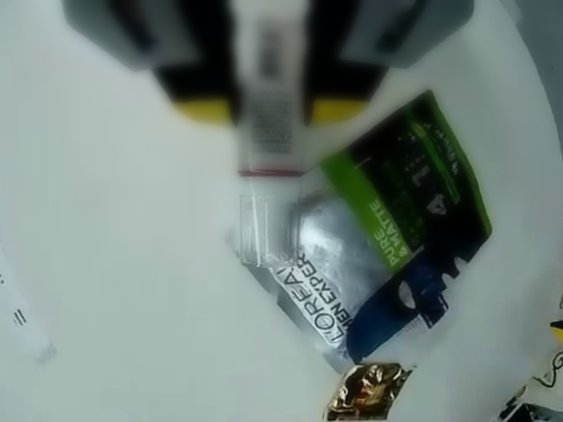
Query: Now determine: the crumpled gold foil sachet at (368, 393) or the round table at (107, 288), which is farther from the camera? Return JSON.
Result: {"result": "crumpled gold foil sachet"}
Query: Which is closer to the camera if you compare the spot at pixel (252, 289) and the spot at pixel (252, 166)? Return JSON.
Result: {"result": "spot at pixel (252, 166)"}
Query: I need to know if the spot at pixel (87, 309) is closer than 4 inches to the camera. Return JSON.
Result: {"result": false}
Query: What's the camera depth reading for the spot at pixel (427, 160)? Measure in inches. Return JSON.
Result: {"result_in": 5.5}
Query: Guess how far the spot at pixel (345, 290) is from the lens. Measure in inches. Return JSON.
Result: {"result_in": 5.5}
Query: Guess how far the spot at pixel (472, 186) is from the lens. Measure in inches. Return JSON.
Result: {"result_in": 5.8}
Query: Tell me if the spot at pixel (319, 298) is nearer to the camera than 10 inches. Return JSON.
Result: {"result": true}
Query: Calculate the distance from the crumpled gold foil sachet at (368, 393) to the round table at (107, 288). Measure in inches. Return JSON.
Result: {"result_in": 8.1}
